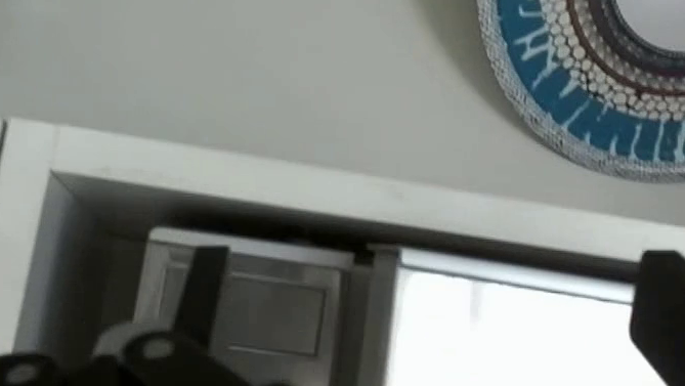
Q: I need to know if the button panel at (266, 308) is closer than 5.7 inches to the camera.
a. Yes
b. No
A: b
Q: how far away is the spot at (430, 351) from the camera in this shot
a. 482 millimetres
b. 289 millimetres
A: b
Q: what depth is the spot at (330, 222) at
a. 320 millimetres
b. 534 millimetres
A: a
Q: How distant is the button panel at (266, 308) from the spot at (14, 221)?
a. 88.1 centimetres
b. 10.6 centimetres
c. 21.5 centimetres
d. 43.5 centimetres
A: b
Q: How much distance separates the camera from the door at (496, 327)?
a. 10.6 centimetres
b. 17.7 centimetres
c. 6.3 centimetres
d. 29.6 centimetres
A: d
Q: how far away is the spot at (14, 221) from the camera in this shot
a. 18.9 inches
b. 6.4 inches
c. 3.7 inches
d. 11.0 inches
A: d
